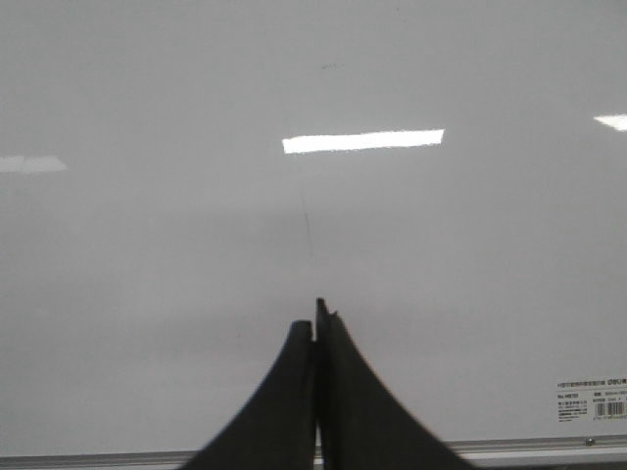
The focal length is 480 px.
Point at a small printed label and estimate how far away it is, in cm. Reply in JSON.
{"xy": [590, 399], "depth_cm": 31.6}
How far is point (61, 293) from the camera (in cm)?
32.2
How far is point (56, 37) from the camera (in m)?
0.30
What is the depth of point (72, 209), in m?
0.32
